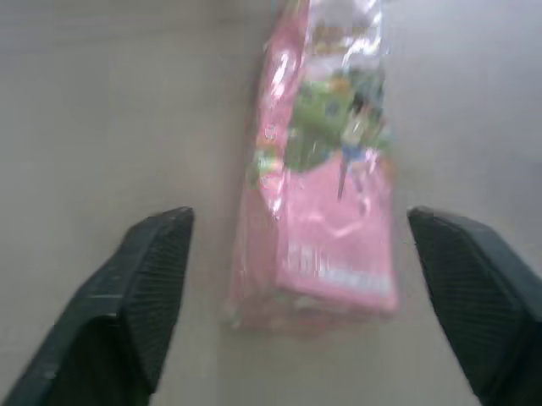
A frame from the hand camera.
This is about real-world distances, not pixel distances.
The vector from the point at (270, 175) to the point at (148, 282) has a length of 3.1 inches.
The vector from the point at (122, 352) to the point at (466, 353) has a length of 2.7 inches.
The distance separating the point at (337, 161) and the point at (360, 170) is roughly 0.4 inches.
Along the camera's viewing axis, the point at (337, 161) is 5.6 inches out.
